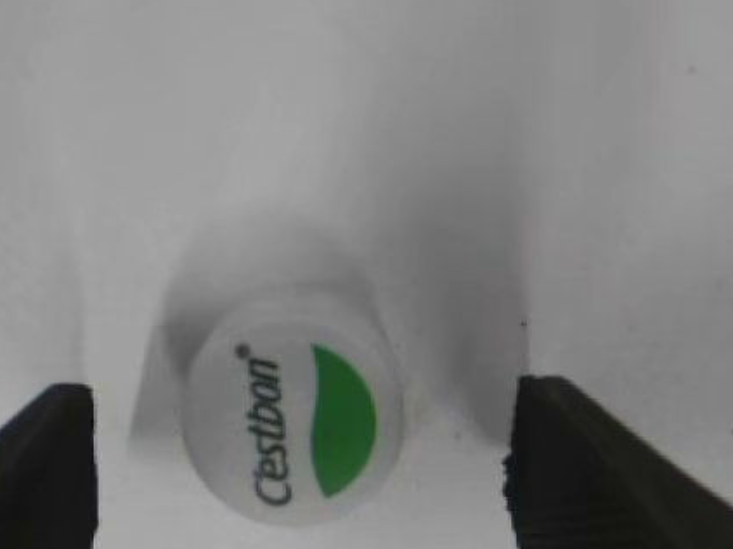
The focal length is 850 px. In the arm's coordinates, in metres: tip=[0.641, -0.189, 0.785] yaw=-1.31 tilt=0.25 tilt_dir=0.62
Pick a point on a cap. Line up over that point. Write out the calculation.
Cap: pixel (295, 425)
Going straight down, the gripper lands at: (306, 444)
Offset right in the image: about 0.000 m
Offset up in the image: about 0.006 m
Image right, in the arm's axes = (cos(yaw), sin(yaw)) = (cos(-1.31), sin(-1.31)) = (0.258, -0.966)
Image up, in the arm's axes = (-sin(yaw), cos(yaw)) = (0.966, 0.258)
Move = offset right * image right + offset up * image up = 0.000 * (0.258, -0.966) + 0.006 * (0.966, 0.258) = (0.006, 0.002) m
New position = tip + move = (0.641, -0.189) + (0.006, 0.002) = (0.647, -0.187) m
Distance to move = sqrt(0.006^2 + 0.002^2) = 0.006 m
Lined up before moving (within 0.02 m)? 0.006 < 0.02, so yes
